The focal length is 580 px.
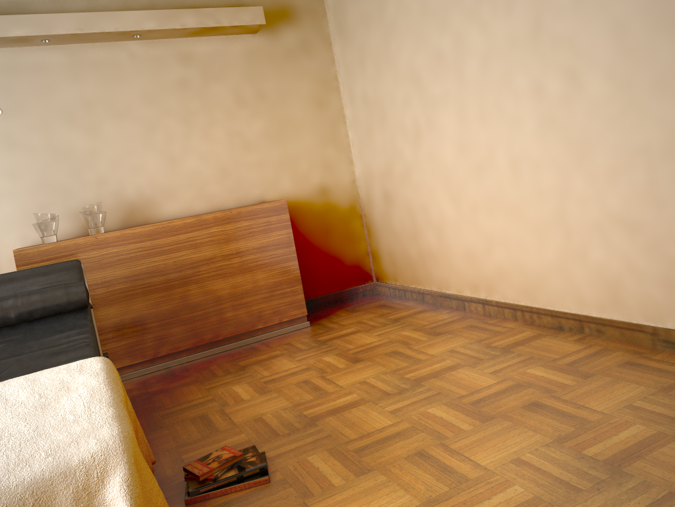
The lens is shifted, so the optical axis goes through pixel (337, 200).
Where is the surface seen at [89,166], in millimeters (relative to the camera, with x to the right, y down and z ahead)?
(-1653, -229, 3887)

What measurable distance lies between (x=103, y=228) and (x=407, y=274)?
2.11 m

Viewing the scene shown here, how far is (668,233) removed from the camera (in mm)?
2372

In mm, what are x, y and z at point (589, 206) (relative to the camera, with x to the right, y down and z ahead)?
(1170, 28, 2702)

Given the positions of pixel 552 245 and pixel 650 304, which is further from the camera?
pixel 552 245

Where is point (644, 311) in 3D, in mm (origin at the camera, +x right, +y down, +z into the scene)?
(1338, 480, 2539)

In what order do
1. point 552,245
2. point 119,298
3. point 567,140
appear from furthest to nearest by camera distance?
1. point 119,298
2. point 552,245
3. point 567,140

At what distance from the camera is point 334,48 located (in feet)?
15.3

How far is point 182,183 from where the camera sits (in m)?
4.14

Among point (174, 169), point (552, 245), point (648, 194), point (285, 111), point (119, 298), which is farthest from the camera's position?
point (285, 111)

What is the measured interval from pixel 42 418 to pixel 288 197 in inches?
115

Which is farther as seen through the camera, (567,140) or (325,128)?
(325,128)

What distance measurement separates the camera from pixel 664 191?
7.74ft

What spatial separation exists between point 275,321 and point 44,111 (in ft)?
6.69

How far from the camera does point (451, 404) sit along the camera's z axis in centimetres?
232

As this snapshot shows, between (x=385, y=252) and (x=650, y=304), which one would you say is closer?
(x=650, y=304)

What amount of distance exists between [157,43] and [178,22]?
271mm

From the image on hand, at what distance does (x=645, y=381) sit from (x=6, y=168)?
3688mm

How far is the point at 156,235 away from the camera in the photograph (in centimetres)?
363

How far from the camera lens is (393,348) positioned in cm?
318

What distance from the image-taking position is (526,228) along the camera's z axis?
3.10m

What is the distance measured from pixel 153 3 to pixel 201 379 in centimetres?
259

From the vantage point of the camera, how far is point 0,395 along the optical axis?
1.76 m
